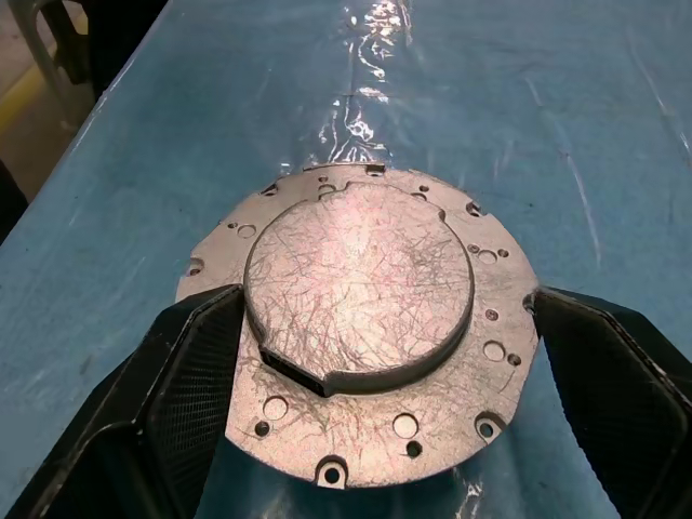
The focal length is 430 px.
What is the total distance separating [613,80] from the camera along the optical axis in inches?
10.07

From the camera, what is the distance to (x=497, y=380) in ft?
0.307

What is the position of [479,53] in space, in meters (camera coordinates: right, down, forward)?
(0.089, -0.134, 0.274)

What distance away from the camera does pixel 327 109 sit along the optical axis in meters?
0.230

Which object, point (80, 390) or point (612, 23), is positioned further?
point (612, 23)

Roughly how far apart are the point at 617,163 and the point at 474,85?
0.091 meters

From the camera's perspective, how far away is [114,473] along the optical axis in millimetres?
57

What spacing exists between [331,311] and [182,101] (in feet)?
0.602

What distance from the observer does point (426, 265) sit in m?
0.107

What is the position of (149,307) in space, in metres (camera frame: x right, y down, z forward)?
(-0.069, 0.017, 0.152)

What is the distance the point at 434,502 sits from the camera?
11.8cm

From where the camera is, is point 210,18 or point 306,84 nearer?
point 306,84

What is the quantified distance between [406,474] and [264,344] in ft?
0.131

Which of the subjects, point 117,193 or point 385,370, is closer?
point 385,370

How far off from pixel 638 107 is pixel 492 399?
231mm

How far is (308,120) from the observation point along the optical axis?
0.736 ft

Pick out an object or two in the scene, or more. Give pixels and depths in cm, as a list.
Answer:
- lid [361, 314]: 9.9 cm

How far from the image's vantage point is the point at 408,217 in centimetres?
11.8
